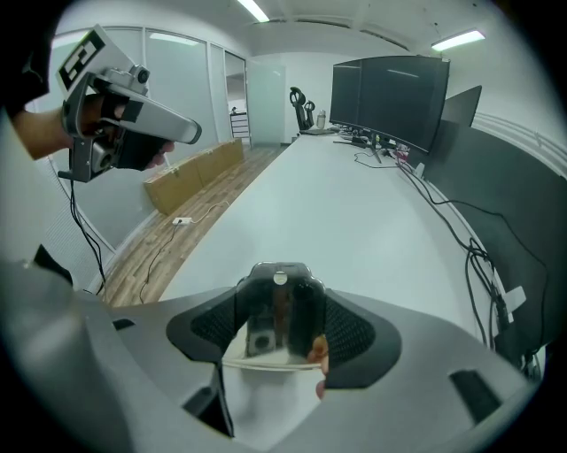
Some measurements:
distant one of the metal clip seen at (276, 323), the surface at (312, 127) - The surface at (312, 127).
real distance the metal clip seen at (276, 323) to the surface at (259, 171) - 242.6 centimeters.
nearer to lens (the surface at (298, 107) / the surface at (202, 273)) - The surface at (202, 273).
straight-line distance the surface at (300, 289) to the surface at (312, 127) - 172.2 centimeters.
